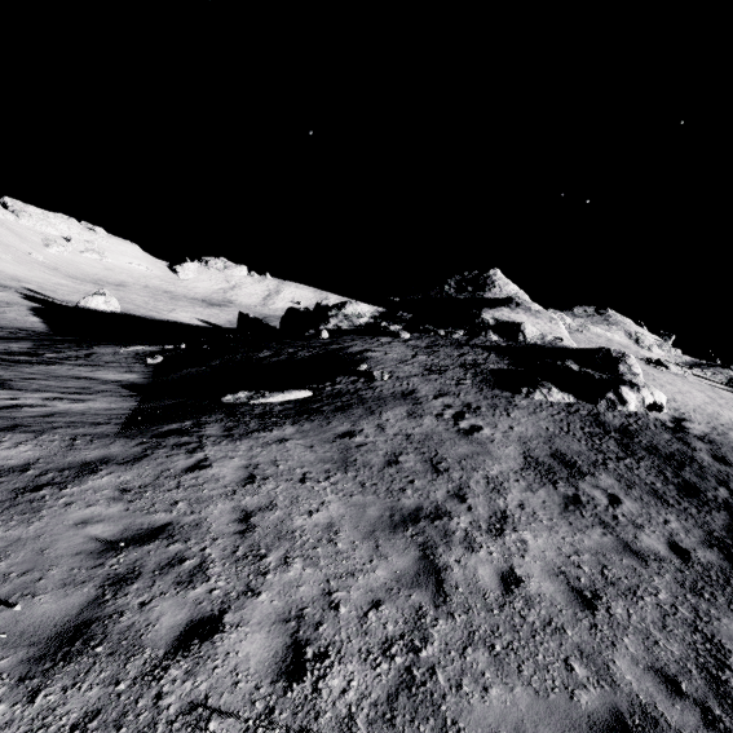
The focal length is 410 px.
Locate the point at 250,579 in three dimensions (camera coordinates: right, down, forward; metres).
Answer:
(-1.44, 2.67, 5.10)

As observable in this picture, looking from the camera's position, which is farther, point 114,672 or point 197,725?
point 114,672

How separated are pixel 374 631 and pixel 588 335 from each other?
44687 millimetres

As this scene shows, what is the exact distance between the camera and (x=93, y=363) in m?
18.6

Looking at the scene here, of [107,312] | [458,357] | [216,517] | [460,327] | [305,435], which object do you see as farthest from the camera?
[107,312]

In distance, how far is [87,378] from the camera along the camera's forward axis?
15880mm

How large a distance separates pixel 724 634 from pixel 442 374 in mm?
14879

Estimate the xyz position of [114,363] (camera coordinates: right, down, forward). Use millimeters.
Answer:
(-11612, -54, 19561)

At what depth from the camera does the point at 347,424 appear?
1182 cm

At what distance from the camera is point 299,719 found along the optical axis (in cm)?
351

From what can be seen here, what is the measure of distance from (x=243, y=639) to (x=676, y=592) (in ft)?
21.0

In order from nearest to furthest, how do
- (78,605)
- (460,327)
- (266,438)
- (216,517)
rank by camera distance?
(78,605)
(216,517)
(266,438)
(460,327)

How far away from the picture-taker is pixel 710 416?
1816cm

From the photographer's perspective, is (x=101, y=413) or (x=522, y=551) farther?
(x=101, y=413)

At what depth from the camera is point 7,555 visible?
4.97 metres

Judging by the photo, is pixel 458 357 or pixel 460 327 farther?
pixel 460 327

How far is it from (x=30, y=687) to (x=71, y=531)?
2.38 m

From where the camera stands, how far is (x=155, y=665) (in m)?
3.79

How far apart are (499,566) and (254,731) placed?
13.2ft

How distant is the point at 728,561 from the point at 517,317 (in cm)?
2865

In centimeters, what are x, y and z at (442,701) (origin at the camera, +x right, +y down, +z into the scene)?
(74, 323, 382)

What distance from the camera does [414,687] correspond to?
395cm

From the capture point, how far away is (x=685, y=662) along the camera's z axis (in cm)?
467
